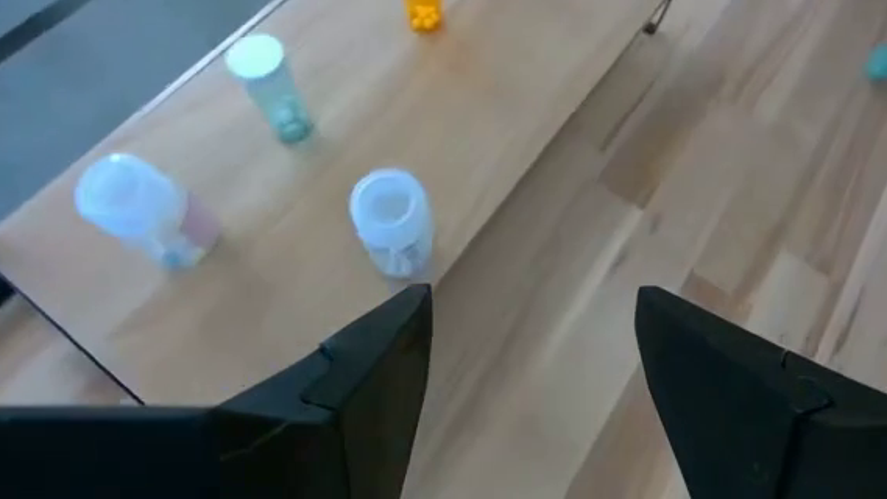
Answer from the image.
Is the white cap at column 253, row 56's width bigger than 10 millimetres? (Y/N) Y
